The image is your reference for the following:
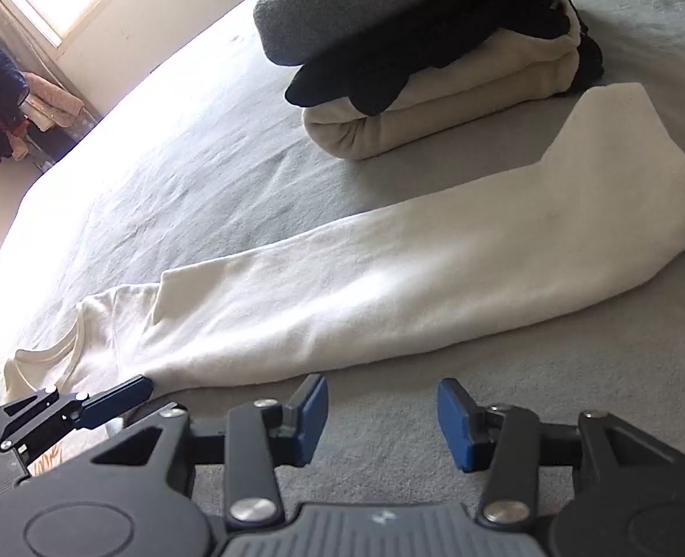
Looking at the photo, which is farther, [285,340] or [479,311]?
[285,340]

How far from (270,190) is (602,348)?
26.3cm

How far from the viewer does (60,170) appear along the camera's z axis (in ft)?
4.37

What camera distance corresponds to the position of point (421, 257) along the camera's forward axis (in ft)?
0.69

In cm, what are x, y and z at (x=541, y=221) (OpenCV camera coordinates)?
(9.2, -2.7, 18.4)

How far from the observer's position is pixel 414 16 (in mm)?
197

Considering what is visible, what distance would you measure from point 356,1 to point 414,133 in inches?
3.81

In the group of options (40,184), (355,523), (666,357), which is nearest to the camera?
(355,523)

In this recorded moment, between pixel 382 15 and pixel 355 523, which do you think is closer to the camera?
pixel 355 523

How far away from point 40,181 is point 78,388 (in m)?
1.59

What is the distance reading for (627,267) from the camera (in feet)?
0.47

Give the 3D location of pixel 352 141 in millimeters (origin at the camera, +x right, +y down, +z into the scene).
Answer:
(6, -93, 284)

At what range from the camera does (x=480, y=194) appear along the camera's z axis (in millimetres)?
214

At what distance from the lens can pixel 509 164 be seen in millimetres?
216

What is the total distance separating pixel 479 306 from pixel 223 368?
0.14 m

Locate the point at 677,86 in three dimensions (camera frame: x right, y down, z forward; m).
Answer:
(0.187, -0.111, 0.172)

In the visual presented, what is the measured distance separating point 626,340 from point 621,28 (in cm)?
23.6

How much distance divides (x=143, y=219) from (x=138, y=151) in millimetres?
284

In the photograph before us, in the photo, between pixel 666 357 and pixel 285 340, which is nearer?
pixel 666 357

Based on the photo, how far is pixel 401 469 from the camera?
0.516 ft

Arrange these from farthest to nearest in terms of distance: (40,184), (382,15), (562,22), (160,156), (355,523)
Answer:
(40,184), (160,156), (382,15), (562,22), (355,523)

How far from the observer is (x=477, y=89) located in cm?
22.8

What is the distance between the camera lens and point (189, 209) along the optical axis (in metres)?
0.40
